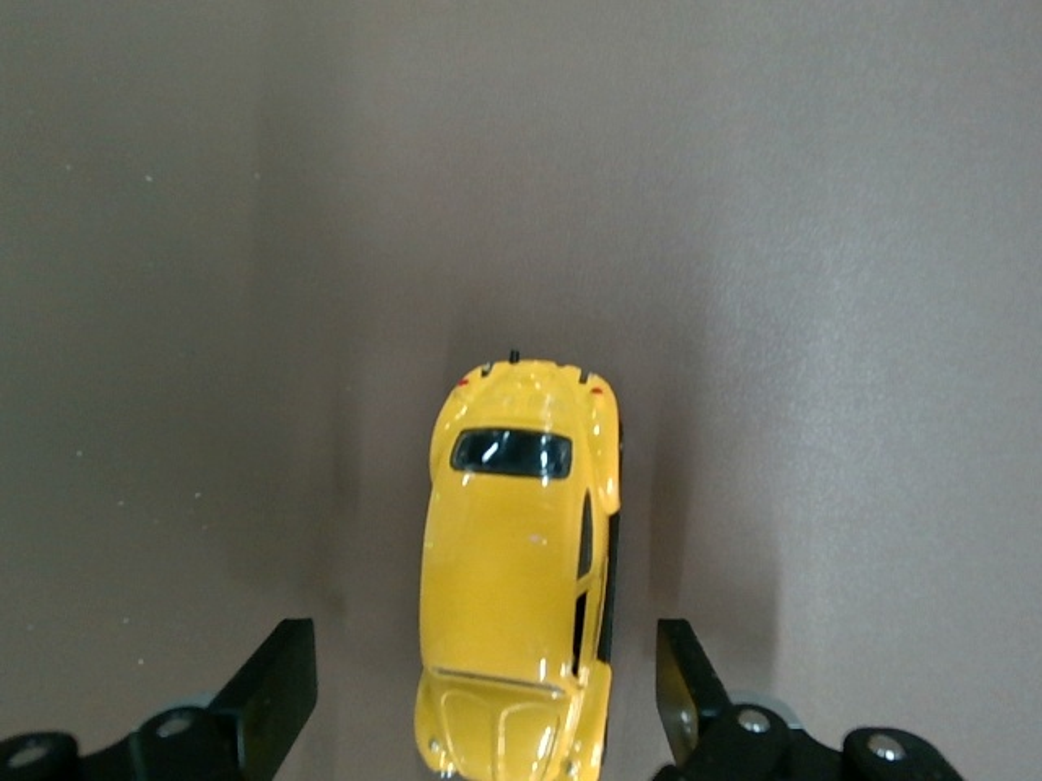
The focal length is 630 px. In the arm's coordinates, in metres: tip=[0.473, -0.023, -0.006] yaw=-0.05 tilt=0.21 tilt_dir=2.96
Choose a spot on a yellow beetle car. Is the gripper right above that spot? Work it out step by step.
Yellow beetle car: at (518, 562)
Spot straight below the gripper: (486, 636)
Error right in the picture ≈ 0.017 m
Error up in the picture ≈ 0.030 m
Picture right, in the arm's axes = (cos(yaw), sin(yaw)) = (cos(-0.05), sin(-0.05)) = (0.999, -0.050)
Picture up, in the arm's axes = (-sin(yaw), cos(yaw)) = (0.050, 0.999)
Move = error right · picture right + error up · picture up = 0.017 · (0.999, -0.050) + 0.030 · (0.050, 0.999) = (0.018, 0.029) m
Goal = tip + move = (0.473, -0.023) + (0.018, 0.029) = (0.491, 0.006) m
Length of the move = √(0.018² + 0.029²) = 0.034 m
Lined up (within 0.02 m)? 0.034 ≥ 0.02, so no
